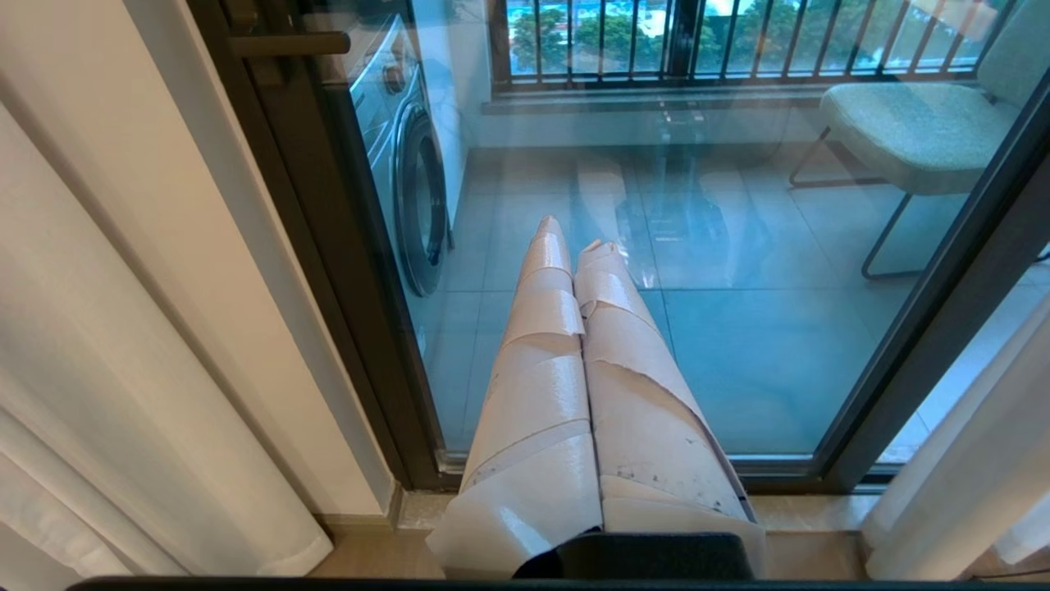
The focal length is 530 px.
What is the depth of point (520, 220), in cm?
77.6
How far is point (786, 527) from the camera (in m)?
1.143
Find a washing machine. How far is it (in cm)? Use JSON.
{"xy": [388, 93], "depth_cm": 64.8}
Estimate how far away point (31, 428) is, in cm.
66.2
